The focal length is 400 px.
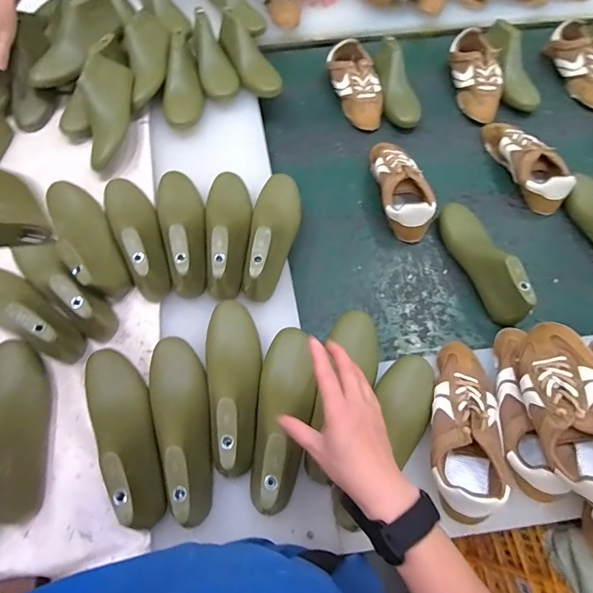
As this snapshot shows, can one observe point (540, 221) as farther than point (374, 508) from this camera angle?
Yes

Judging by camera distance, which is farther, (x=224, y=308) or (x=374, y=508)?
(x=224, y=308)

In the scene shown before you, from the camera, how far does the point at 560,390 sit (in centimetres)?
52.6

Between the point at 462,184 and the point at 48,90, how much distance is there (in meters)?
0.897

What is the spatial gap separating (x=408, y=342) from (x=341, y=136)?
0.492 m

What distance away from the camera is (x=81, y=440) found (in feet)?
1.796

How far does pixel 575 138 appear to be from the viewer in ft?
3.252

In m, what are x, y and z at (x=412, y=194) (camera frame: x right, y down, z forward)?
(0.220, -0.197, 0.797)

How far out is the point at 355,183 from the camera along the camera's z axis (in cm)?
85.4

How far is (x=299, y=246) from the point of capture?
0.746 m

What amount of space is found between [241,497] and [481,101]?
940 mm

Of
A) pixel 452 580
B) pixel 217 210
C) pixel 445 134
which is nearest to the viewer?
pixel 452 580

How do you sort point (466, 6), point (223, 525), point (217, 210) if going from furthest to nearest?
point (466, 6) → point (217, 210) → point (223, 525)

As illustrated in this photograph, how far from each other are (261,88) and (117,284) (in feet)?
1.758

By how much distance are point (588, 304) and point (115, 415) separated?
0.801 m

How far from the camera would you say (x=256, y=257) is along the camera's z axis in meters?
0.609

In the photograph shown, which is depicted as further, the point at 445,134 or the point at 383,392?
the point at 445,134

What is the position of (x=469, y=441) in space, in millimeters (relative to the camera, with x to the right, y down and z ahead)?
(218, 185, 531)

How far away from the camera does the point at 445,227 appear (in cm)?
78.5

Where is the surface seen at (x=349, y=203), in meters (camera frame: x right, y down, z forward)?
(0.104, -0.187, 0.823)

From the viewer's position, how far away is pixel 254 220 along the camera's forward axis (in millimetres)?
689

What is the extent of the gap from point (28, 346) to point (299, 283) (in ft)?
1.461

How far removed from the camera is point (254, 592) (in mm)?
245
